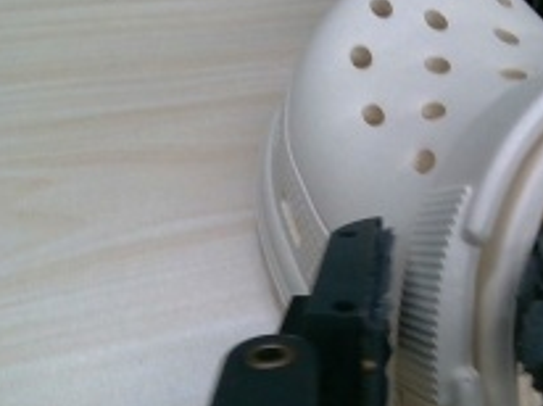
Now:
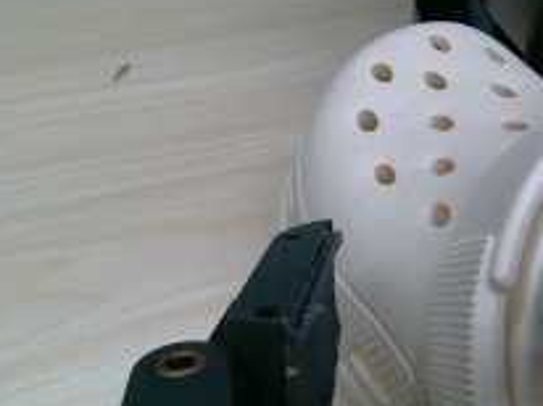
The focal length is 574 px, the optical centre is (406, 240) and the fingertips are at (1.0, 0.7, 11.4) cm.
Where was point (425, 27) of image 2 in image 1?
out of view
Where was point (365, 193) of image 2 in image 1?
[351, 133]
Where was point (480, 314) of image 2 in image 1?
[452, 267]
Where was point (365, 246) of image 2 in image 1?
[347, 188]
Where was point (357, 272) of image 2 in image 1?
[335, 214]
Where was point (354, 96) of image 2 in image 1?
[350, 30]
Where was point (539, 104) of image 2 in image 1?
[541, 52]
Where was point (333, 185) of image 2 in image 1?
[320, 123]
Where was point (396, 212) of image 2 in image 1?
[381, 154]
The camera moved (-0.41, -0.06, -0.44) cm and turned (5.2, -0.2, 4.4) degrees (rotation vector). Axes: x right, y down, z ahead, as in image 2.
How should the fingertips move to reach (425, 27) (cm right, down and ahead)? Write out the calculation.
Match in image 1: out of view, so can't triangulate
Depth: about 19.7 cm
Right of the camera = (x - centre x) * depth / focal length = (425 - 406) * 19.7 / 574 = 0.7 cm
Down from the camera = (y - centre y) * depth / focal length = (27 - 240) * 19.7 / 574 = -7.3 cm
From the fingertips = (right, down, depth) - fingertips = (0.7, -7.3, 19.7) - (1.0, 0.7, 11.4) = (-0.3, -8.0, 8.3) cm
If I closed now, would that point be between the fingertips? no
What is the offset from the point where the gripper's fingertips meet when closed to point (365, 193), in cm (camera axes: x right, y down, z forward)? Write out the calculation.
Match in image 1: (351, 133)
Lens distortion: small
Without the rotation = (351, 133) rotated by (-5.2, 0.2, -4.4) degrees = (348, 191)
Parallax in x = 348 - 365 = -17 px
Pixels from centre = 348 - 406 = -58 px
Depth = (focal length * move right - pixels from centre * move ahead) / parallax = (574 * (-0.41) - (-58) * (-0.44)) / (-17) = (-235.34 - 25.52) / (-17) = -260.86 / (-17) = 15.3 cm
Right of the camera = (x - centre x) * depth / focal length = (365 - 406) * 15.3 / 574 = -1.1 cm
Down from the camera = (y - centre y) * depth / focal length = (193 - 240) * 15.3 / 574 = -1.3 cm
From the fingertips = (right, down, depth) - fingertips = (-1.1, -1.3, 15.3) - (1.0, 0.7, 11.4) = (-2.1, -2.0, 3.9) cm
If I closed now, would that point be between the fingertips? no
